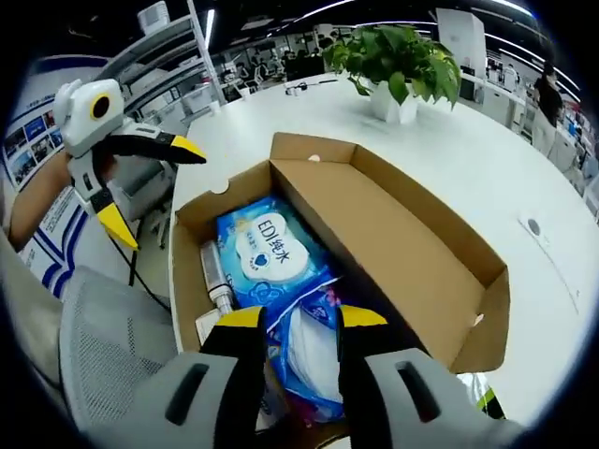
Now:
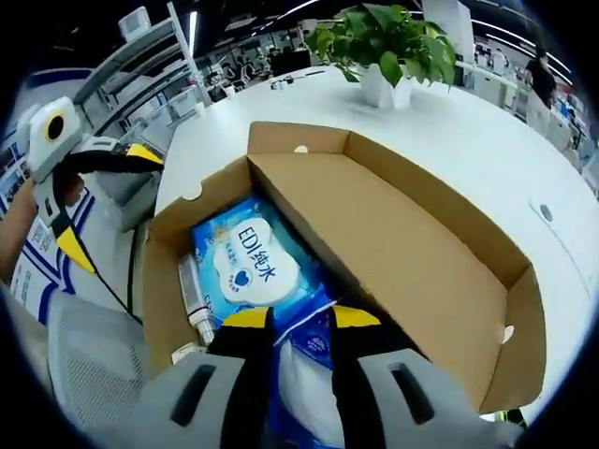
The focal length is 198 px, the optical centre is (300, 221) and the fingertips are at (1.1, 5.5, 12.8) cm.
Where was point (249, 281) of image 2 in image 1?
[267, 262]
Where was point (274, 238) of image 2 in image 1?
[288, 230]
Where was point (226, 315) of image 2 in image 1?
[245, 289]
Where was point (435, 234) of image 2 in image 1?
[421, 237]
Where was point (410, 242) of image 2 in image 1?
[398, 240]
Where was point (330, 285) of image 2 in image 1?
[333, 267]
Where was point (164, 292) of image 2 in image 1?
[188, 271]
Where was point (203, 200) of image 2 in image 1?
[228, 195]
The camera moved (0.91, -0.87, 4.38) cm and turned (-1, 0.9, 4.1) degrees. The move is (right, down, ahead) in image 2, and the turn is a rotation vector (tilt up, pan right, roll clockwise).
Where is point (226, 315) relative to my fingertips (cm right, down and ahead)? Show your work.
Match in image 1: (245, 289)
Lens distortion: too large to triangulate
Depth ≈ 14.6 cm
Right of the camera ≈ -6.3 cm
Down from the camera ≈ 8.1 cm
Offset = (right, down, depth) - fingertips = (-6.3, 8.1, 14.6) - (1.1, 5.5, 12.8) = (-7.4, 2.6, 1.8) cm
Between the fingers? no
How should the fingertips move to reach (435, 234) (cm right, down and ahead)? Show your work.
Match in image 1: (421, 237)
Lens distortion: too large to triangulate
Depth ≈ 15.5 cm
Right of the camera ≈ 12.8 cm
Down from the camera ≈ 1.2 cm
Offset = (right, down, depth) - fingertips = (12.8, 1.2, 15.5) - (1.1, 5.5, 12.8) = (11.7, -4.3, 2.7) cm
Between the fingers? no
